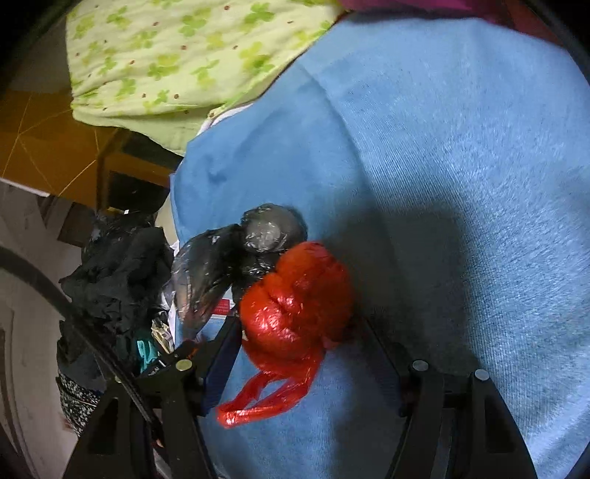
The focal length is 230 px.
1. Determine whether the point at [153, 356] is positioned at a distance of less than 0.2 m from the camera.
No
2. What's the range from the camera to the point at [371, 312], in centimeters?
11.9 cm
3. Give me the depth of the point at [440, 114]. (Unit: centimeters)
10.1 cm
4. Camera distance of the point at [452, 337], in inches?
3.2 in
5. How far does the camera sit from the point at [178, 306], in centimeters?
14.2 cm
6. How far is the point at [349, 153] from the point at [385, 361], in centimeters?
14.5 cm
